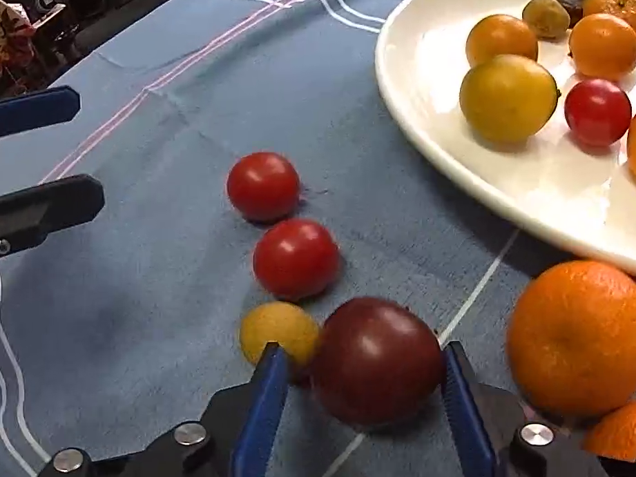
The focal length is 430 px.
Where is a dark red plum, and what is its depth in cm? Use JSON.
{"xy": [377, 360], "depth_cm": 10.6}
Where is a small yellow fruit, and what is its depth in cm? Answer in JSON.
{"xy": [277, 329], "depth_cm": 12.5}
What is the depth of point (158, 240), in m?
0.184
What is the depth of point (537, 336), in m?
0.103
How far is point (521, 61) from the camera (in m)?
0.151
